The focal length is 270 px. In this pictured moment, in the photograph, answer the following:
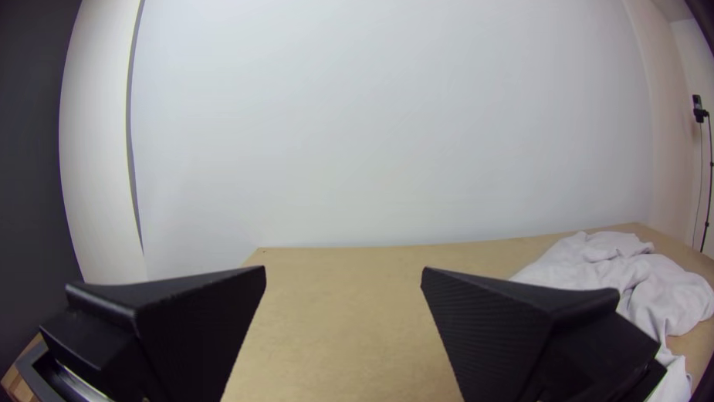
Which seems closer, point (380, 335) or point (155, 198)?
point (380, 335)

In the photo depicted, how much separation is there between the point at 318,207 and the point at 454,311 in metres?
0.504

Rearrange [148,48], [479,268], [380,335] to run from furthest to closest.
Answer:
[148,48], [479,268], [380,335]

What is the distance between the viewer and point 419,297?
14.19 inches

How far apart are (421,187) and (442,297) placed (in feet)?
1.618

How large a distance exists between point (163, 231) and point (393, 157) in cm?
62.7

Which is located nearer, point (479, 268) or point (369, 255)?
point (479, 268)

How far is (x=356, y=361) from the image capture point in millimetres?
240

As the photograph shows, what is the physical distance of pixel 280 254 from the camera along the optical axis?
54.9 centimetres

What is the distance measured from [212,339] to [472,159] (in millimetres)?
597

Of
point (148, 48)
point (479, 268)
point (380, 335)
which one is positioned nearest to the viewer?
point (380, 335)

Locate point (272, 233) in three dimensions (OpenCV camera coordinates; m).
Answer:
(-0.191, 0.073, 0.580)

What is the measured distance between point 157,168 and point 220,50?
343 mm

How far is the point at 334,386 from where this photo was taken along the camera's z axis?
204 mm

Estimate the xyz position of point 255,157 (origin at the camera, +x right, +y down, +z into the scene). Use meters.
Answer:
(-0.222, -0.097, 0.550)

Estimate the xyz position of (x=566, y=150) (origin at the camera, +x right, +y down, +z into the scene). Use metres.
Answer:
(0.578, -0.138, 0.554)

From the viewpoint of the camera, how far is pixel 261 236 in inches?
22.89

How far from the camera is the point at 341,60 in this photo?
51.6cm

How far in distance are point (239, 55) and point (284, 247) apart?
465 mm

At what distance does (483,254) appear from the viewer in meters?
0.495

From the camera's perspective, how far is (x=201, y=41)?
0.498 meters

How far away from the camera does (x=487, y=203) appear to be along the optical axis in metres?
0.578

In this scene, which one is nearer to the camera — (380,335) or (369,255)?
(380,335)
